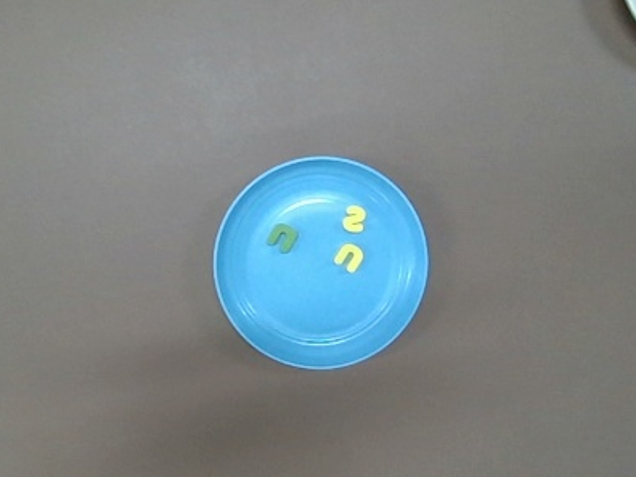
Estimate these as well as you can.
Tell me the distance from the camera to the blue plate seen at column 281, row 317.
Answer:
59.3 cm.
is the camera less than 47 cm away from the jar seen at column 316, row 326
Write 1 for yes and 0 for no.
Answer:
Not in frame.
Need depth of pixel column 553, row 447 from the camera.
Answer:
63.8 cm.
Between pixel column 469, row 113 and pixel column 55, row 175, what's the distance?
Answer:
39.3 cm.
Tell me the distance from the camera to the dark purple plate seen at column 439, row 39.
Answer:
No dark purple plate in this image.
